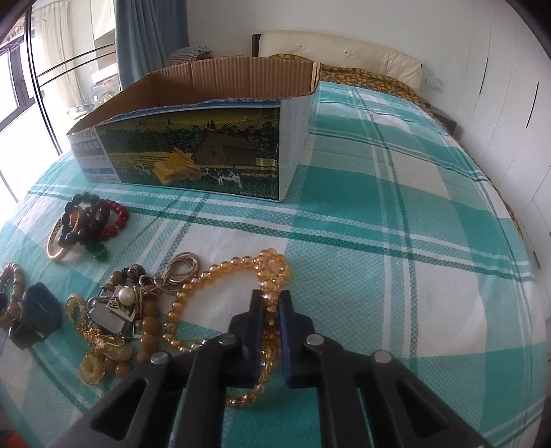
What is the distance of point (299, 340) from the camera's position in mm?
79

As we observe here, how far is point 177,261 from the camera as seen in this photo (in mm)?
140

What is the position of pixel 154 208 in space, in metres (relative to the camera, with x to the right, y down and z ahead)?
(-0.109, -0.015, 0.179)

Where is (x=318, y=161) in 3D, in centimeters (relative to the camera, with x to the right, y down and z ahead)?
(4.5, -6.7, 22.7)

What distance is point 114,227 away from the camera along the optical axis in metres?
0.156

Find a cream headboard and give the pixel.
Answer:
[346, 54]

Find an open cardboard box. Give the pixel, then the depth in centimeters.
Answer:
(202, 147), 15.4 centimeters

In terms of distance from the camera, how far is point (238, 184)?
0.580 ft

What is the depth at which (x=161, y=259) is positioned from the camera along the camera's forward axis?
0.144m

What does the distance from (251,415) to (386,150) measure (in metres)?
0.310

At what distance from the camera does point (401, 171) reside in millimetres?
225

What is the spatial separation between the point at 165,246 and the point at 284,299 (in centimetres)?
10.0

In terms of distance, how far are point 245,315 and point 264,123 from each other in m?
0.113

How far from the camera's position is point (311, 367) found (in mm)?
66

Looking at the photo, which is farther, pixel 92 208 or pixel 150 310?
pixel 92 208

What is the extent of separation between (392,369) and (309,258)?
97mm

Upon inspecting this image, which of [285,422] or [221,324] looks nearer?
[285,422]

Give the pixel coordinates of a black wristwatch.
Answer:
(37, 312)

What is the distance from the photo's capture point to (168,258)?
0.145 metres
